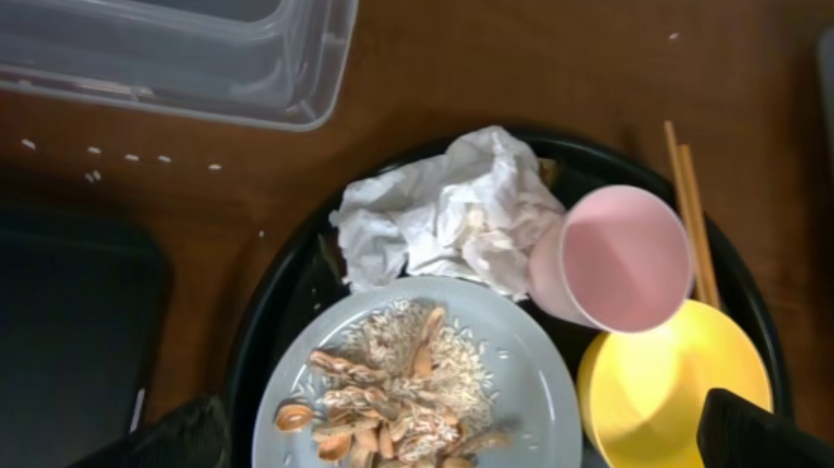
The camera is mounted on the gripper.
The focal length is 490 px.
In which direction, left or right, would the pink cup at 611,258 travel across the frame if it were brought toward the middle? left
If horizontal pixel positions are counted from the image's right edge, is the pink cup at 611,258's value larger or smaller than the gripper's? smaller
